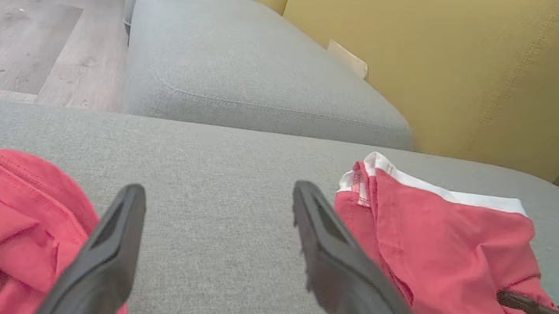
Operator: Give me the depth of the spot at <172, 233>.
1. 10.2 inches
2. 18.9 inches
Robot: 1. 10.2 inches
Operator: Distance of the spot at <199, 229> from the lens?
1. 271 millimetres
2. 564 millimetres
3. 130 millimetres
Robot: 1. 271 millimetres
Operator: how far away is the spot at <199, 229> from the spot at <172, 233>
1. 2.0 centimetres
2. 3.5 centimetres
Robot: 1. 2.0 centimetres
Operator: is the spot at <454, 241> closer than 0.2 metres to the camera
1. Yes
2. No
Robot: 2. No
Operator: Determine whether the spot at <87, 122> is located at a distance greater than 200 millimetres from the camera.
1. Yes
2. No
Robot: 1. Yes
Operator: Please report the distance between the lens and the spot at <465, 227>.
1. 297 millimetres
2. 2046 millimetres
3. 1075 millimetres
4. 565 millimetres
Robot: 1. 297 millimetres
